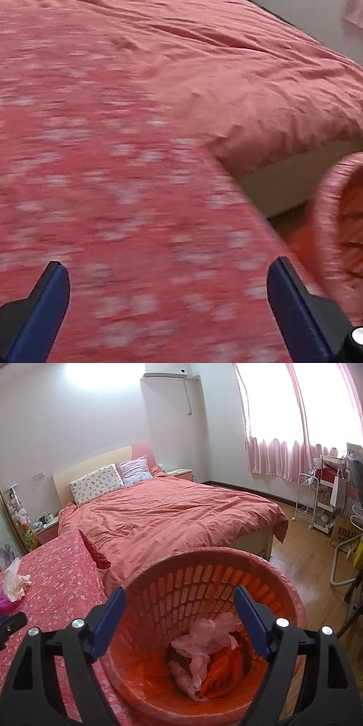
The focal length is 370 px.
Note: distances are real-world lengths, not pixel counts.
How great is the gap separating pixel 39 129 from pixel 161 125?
3.59 inches

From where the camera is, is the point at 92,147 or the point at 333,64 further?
the point at 333,64

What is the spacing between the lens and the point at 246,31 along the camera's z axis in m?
1.216

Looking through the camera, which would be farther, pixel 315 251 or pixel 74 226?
pixel 315 251

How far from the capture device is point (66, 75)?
0.303 m

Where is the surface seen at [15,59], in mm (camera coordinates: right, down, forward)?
(-158, -116, 310)

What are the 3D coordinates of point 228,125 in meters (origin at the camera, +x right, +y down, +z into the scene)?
(0.096, -0.112, 0.730)

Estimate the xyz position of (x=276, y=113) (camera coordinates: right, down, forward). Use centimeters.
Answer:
(21.4, -15.2, 79.6)

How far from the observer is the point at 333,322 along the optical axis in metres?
0.083

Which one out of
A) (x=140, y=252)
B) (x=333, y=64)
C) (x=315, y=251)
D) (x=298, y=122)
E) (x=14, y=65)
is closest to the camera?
(x=140, y=252)

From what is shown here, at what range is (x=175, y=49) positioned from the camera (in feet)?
3.187

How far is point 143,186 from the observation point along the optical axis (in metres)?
0.228

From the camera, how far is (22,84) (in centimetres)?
28.2

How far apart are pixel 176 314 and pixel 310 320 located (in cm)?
9.7

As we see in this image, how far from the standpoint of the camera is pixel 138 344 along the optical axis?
15.5 cm

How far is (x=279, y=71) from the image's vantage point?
3.233 ft

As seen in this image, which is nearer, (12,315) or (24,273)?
(12,315)

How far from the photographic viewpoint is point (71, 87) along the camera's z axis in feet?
0.958

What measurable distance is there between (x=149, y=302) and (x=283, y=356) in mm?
72

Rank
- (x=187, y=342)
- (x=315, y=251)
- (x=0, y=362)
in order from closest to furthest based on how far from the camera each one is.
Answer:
(x=0, y=362) → (x=187, y=342) → (x=315, y=251)

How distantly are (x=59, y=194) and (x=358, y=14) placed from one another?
8.754 feet

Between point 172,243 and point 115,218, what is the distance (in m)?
0.035

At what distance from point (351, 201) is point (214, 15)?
1133 mm
